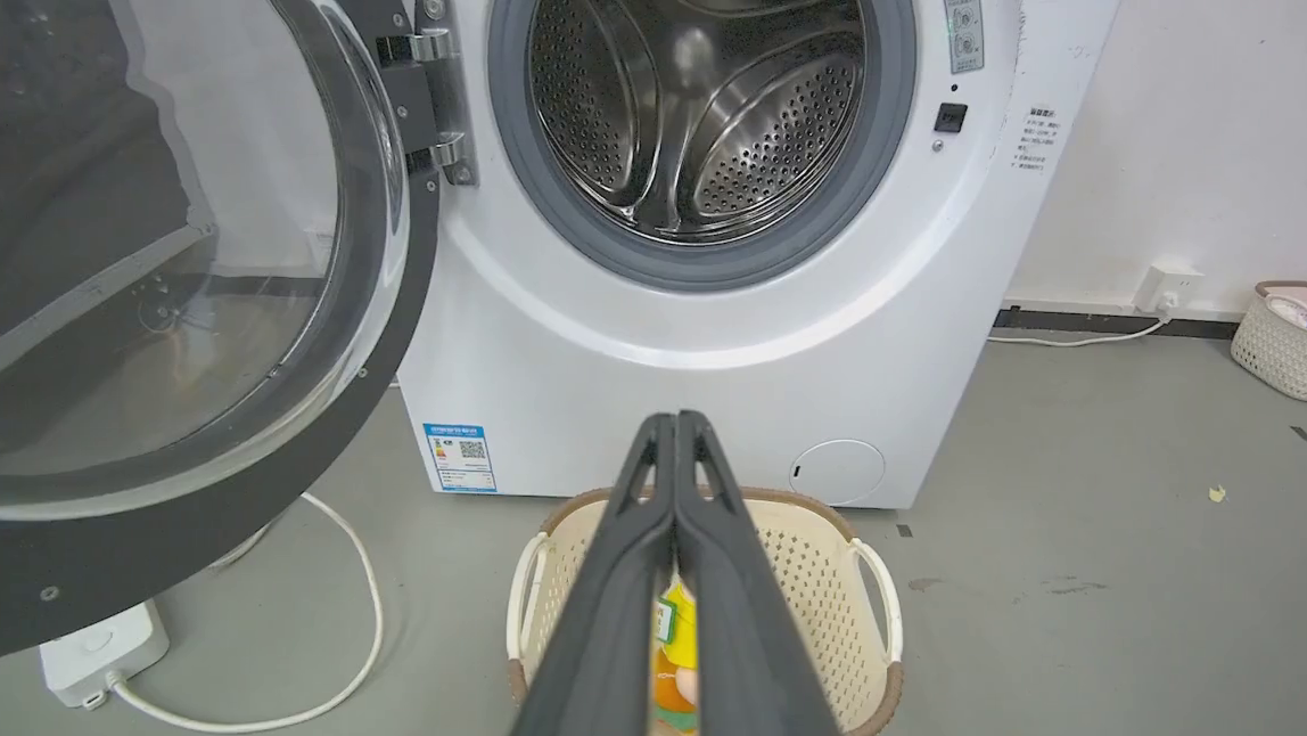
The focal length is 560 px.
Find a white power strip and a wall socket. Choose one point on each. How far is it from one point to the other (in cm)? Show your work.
White power strip: pixel (121, 645), depth ≈ 52.5 cm
Wall socket: pixel (1168, 283), depth ≈ 107.7 cm
Difference across the image ≈ 159.8 cm
Depth difference = 107.7 - 52.5 = 55.2 cm
Straight-line distance = sqrt(difference across the image^2 + depth difference^2) = sqrt(159.8^2 + 55.2^2) = 169.1 cm
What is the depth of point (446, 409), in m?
0.618
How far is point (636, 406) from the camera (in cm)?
61.0
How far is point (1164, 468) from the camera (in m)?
0.842
